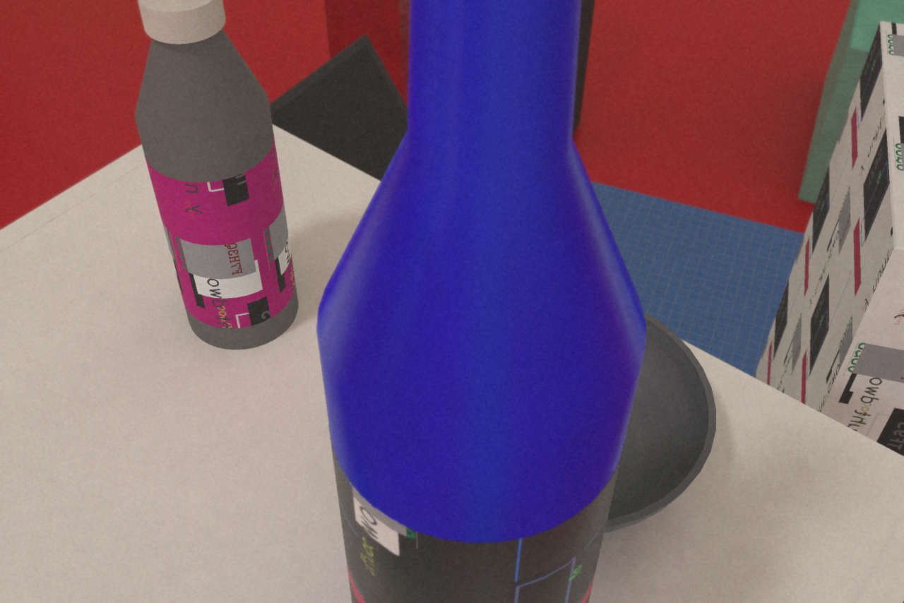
Does point (74, 235) sit beyond the 1000 mm mark from the camera? Reply YES or NO.
=> NO
I want to know how far the bottle @ (215, 176) is from the camera.
=> Around 397 mm
In this photo, does point (361, 125) lie less than 2600 mm from the point the shot was taken from? Reply YES or NO.
=> YES
How far from the camera would you say point (462, 462) is?
=> Around 209 mm
I want the depth gap: how far behind point (200, 10) is point (335, 227)?
=> Around 170 mm
